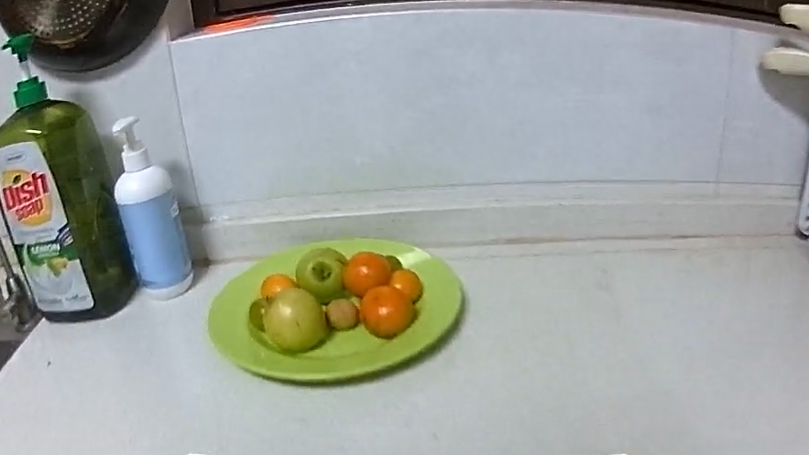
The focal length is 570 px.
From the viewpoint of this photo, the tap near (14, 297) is 53.4 cm away.
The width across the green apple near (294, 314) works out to 4.8 cm.
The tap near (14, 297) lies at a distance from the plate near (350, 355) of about 41.7 cm.
